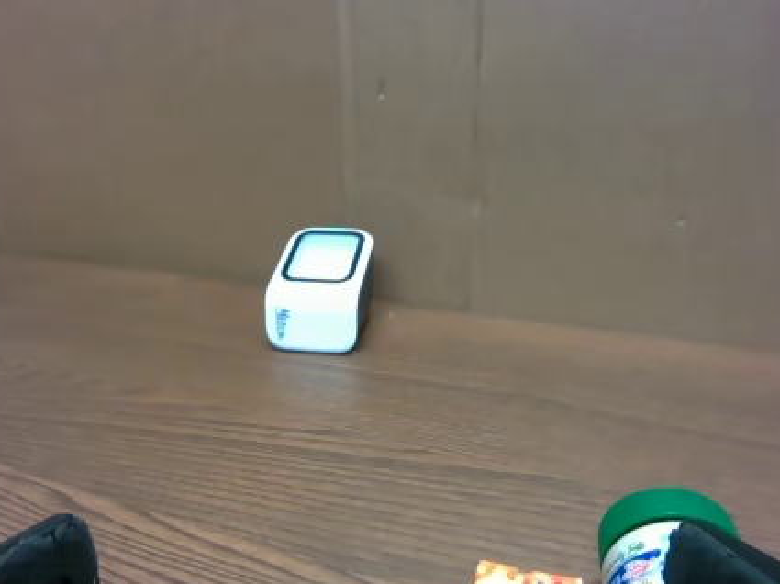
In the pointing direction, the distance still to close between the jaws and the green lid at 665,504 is 147 millimeters.
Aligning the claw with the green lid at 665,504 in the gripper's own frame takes 131 millimeters right and 119 millimeters down.
